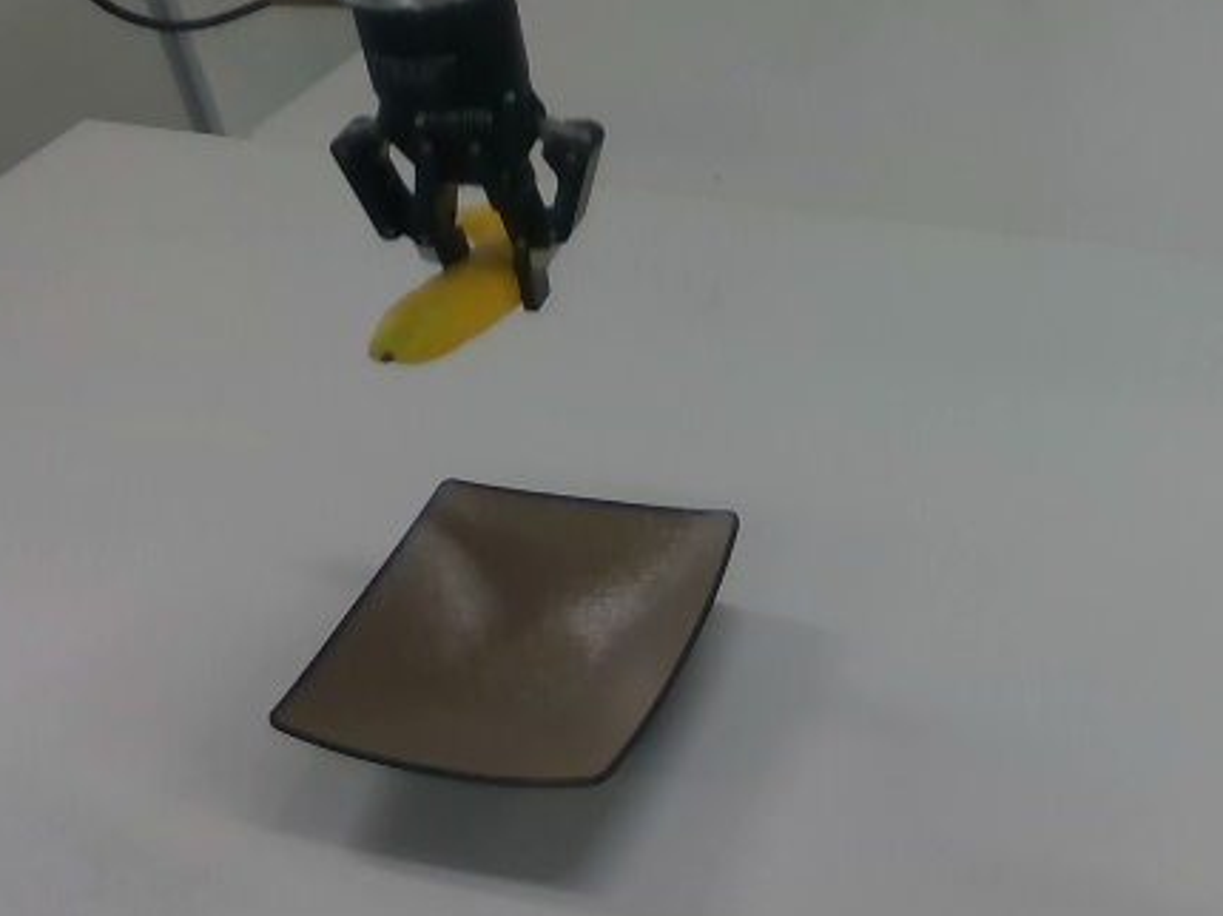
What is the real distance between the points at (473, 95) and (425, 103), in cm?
2.3
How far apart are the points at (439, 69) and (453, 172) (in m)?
0.072
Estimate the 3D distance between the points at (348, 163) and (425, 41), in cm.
10.6
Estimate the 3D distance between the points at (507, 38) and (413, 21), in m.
0.046
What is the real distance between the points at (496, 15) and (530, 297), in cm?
15.5
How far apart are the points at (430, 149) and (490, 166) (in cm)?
3.0
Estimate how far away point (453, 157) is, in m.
0.846
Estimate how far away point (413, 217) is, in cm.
87.9
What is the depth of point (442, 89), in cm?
79.8
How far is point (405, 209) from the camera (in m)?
0.884
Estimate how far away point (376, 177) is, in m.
0.866
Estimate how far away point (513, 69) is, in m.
0.818
